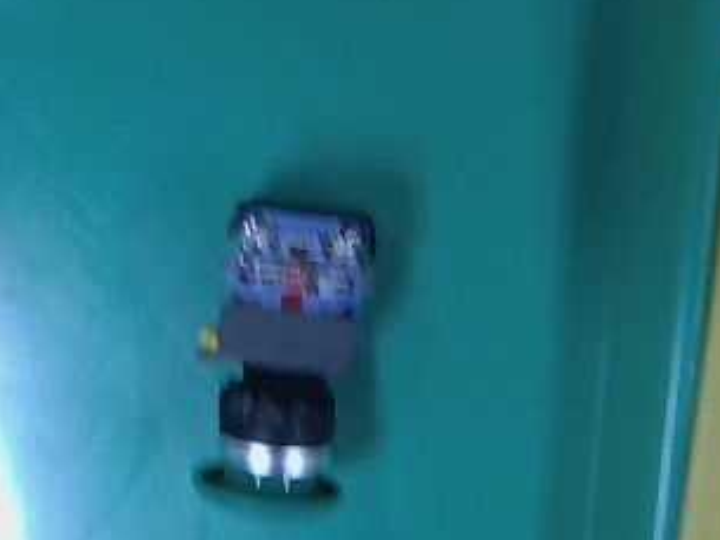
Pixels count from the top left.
Prompt: What's the distance to the spot at (x=716, y=293) from the camera position (millimetres)?
Response: 258 millimeters.

Prompt: At what distance from the camera does the spot at (x=480, y=503) appear (millimetres)?
Response: 297 millimeters from the camera.

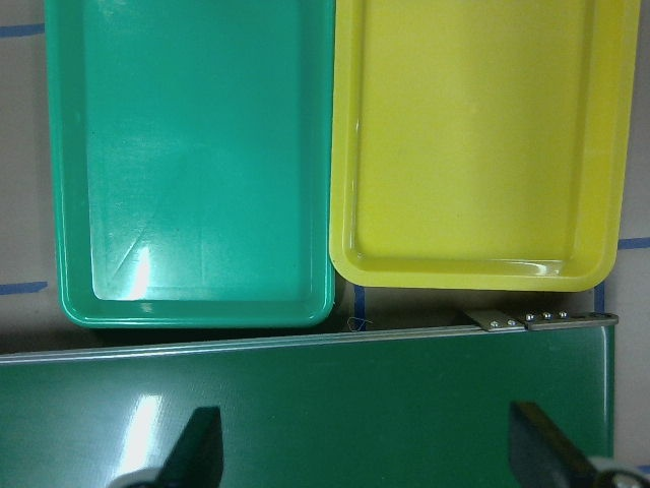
Prompt: What's the distance to the spot at (x=626, y=93) from the camera position (millimetres)?
Response: 419 millimeters.

Prompt: At what distance from the camera does the spot at (x=231, y=418) appear (millimetres)?
Response: 397 millimeters from the camera.

